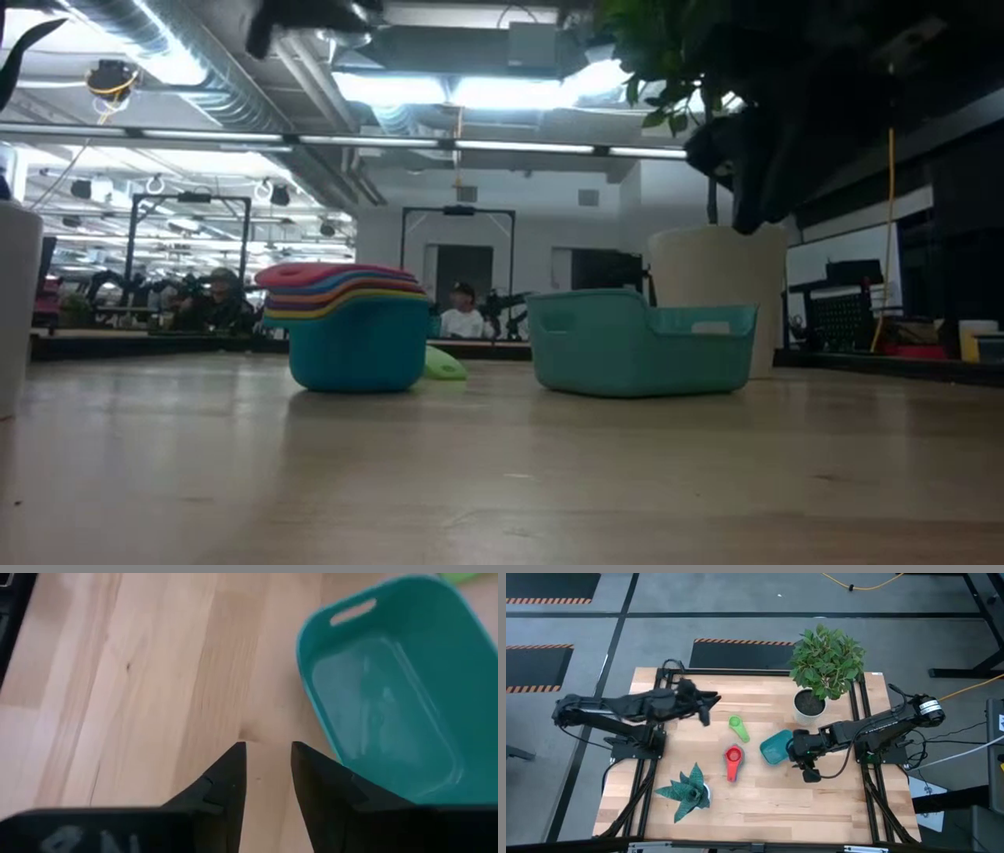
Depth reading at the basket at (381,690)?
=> 7.8 inches
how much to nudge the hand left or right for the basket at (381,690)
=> right: 3.7 inches
